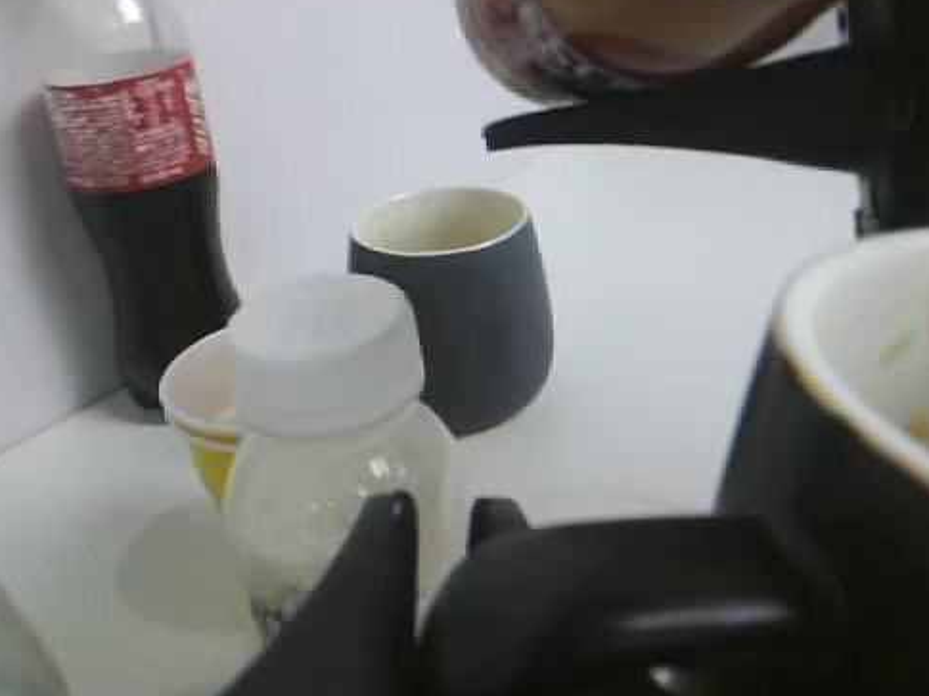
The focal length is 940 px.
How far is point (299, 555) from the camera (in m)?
0.179
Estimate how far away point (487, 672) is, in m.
0.069
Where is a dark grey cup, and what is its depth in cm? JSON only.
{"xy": [456, 296], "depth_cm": 37.1}
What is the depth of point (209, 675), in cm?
28.8
